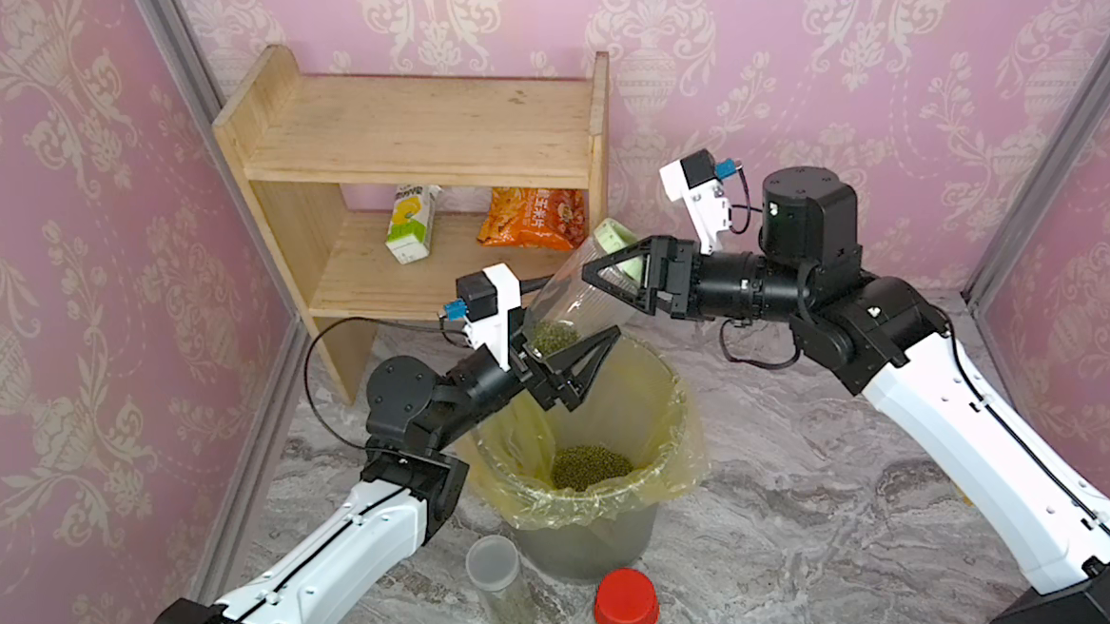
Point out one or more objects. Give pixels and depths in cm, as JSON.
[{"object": "green white juice carton", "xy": [413, 207], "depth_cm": 97.1}, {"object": "orange snack bag", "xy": [513, 217], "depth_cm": 97.2}, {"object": "white lid glass jar", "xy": [493, 562], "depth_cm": 74.2}, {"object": "green mung beans pile", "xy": [574, 468], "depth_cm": 97.2}, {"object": "red lid glass jar", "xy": [627, 603], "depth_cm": 76.1}]
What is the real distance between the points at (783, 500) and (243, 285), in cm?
88.1
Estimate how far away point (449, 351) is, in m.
1.16
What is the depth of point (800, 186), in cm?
53.1
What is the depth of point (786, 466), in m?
1.02
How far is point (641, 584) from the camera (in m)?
0.78
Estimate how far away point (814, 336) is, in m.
0.53
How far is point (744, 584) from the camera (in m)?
0.91
